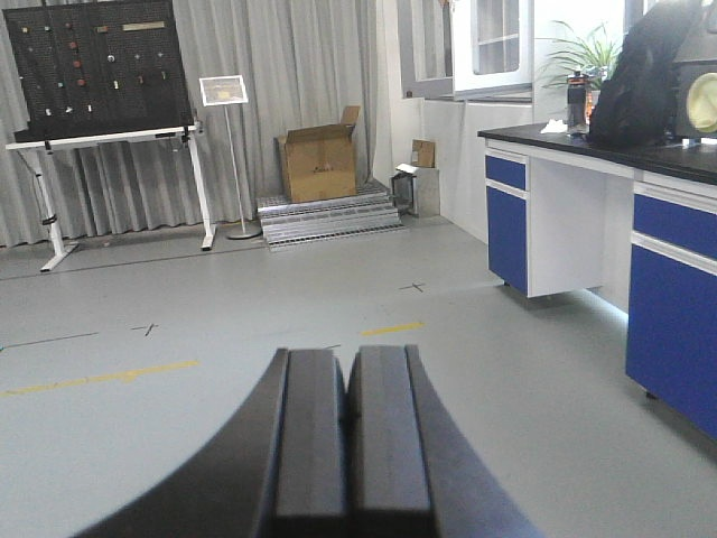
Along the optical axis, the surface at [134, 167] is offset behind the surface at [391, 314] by 1.72 metres.
